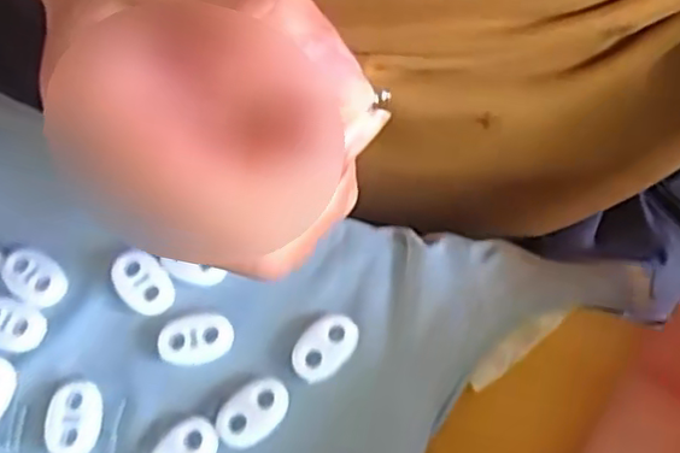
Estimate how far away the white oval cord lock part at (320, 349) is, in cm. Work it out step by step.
Opposite edges: (351, 319), (296, 375)
True size ≈ 2.4 cm
Apparent size = √((351 - 296)² + (375 - 319)²) = 78 px
Focal length ≈ 730 px
Distance from the camera = focal length × true size / apparent size = 730 × 2.4 / 78 = 22.5 cm
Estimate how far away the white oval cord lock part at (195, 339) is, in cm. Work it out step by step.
Opposite edges: (157, 339), (233, 339)
True size ≈ 2.4 cm
Apparent size = 233 - 157 = 76 px
Distance from the camera = focal length × true size / apparent size = 730 × 2.4 / 76 = 23.1 cm
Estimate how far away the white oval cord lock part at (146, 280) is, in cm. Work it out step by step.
Opposite edges: (120, 255), (163, 313)
True size ≈ 2.3 cm
Apparent size = √((163 - 120)² + (313 - 255)²) = 72 px
Distance from the camera = focal length × true size / apparent size = 730 × 2.3 / 72 = 23.3 cm
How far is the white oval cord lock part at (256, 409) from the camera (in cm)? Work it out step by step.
Opposite edges: (282, 383), (223, 443)
True size ≈ 2.5 cm
Apparent size = √((282 - 223)² + (443 - 383)²) = 84 px
Distance from the camera = focal length × true size / apparent size = 730 × 2.5 / 84 = 21.7 cm
